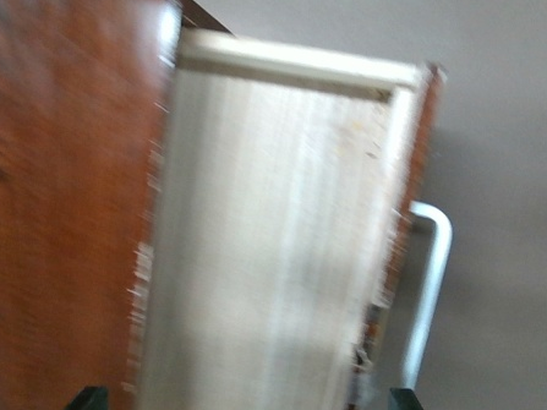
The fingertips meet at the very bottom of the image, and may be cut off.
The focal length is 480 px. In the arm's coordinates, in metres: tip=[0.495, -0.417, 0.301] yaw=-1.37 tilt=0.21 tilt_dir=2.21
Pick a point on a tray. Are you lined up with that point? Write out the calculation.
Tray: at (263, 290)
Going straight down, the gripper lands at: (312, 258)
Offset right in the picture ~ -0.038 m
Offset up in the picture ~ -0.026 m
Picture right, in the arm's axes = (cos(yaw), sin(yaw)) = (cos(-1.37), sin(-1.37)) = (0.199, -0.980)
Picture up, in the arm's axes = (-sin(yaw), cos(yaw)) = (0.980, 0.199)
Move = offset right * picture right + offset up * picture up = -0.038 * (0.199, -0.980) + (-0.026) * (0.980, 0.199) = (-0.033, 0.032) m
Target = tip + move = (0.495, -0.417) + (-0.033, 0.032) = (0.462, -0.385) m
Distance to move = sqrt((-0.033)**2 + 0.032**2) = 0.046 m
Lined up (within 0.02 m)? 0.046 >= 0.02, so no
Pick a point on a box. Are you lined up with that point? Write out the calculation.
Box: at (17, 203)
Going straight down, the gripper lands at: (312, 258)
Offset right in the picture ~ -0.169 m
Offset up in the picture ~ 0.054 m
Picture right, in the arm's axes = (cos(yaw), sin(yaw)) = (cos(-1.37), sin(-1.37)) = (0.199, -0.980)
Picture up, in the arm's axes = (-sin(yaw), cos(yaw)) = (0.980, 0.199)
Move = offset right * picture right + offset up * picture up = -0.169 * (0.199, -0.980) + 0.054 * (0.980, 0.199) = (0.019, 0.176) m
Target = tip + move = (0.495, -0.417) + (0.019, 0.176) = (0.514, -0.241) m
Distance to move = sqrt(0.019**2 + 0.176**2) = 0.177 m
Lined up (within 0.02 m)? 0.177 >= 0.02, so no
